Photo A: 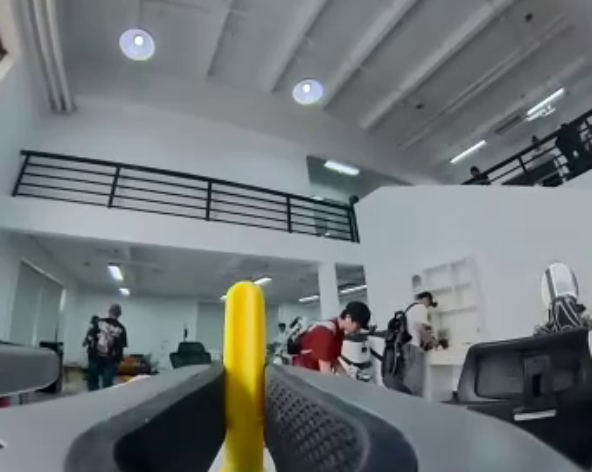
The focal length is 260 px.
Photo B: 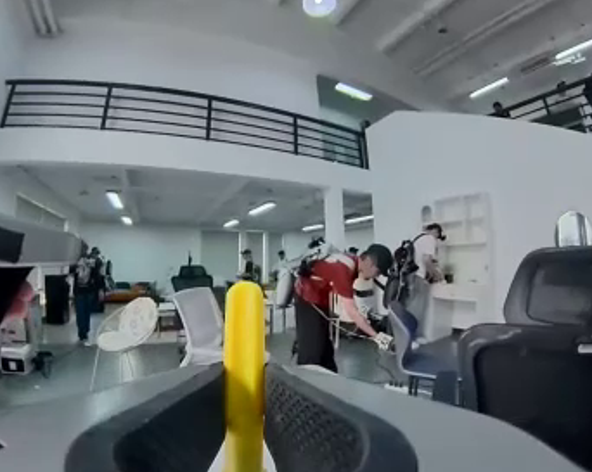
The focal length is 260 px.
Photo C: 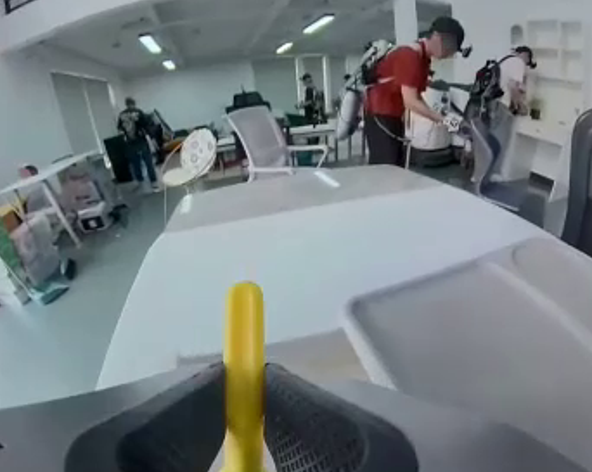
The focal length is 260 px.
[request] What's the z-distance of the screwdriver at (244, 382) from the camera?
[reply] 11cm.
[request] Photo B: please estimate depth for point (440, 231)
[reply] 340cm.
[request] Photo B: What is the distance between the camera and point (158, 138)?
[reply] 299cm.
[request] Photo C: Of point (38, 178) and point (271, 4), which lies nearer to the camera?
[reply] Point (38, 178).
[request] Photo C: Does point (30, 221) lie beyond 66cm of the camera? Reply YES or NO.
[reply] YES.
